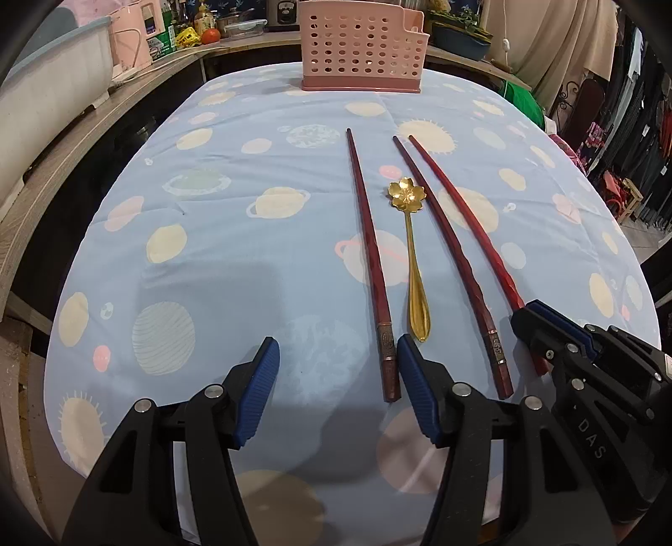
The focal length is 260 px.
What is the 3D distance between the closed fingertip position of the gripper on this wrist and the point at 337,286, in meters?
0.03

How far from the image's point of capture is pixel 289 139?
22.3 centimetres

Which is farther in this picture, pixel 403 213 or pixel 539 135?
pixel 539 135

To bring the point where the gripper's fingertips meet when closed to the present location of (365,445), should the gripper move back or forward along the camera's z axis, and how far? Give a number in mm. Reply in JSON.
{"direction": "back", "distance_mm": 30}

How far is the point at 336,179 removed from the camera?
190mm

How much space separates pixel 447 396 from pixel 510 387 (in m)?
0.07

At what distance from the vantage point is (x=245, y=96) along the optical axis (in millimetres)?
298

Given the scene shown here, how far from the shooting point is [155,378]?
110 millimetres

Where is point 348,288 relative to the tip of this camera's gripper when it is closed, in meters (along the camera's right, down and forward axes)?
(0.007, -0.026, 0.013)

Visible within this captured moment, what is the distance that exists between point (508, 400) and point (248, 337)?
0.15 meters

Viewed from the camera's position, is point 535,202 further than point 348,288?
Yes

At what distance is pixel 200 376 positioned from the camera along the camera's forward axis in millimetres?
113

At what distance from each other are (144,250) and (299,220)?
12.0cm

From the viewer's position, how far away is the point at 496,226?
0.567 feet

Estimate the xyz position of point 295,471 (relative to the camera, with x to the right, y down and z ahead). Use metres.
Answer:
(-0.019, 0.092, 0.092)

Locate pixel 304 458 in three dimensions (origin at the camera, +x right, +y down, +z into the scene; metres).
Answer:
(-0.015, 0.086, 0.097)

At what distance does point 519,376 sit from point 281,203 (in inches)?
7.60

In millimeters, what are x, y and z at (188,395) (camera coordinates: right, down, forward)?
(-77, 64, 107)

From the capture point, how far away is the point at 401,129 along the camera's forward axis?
241 mm

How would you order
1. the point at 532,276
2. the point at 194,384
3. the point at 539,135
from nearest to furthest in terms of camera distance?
the point at 194,384 → the point at 532,276 → the point at 539,135

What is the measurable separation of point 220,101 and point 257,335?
0.35 m

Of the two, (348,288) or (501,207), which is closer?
(348,288)

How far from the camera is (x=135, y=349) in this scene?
0.12 meters

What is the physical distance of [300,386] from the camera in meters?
0.12

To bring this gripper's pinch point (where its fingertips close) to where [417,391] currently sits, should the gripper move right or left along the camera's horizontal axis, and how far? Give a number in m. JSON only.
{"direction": "right", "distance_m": 0.031}

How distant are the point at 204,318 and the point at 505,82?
1228 mm

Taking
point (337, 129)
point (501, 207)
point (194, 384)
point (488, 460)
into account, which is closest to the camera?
point (488, 460)
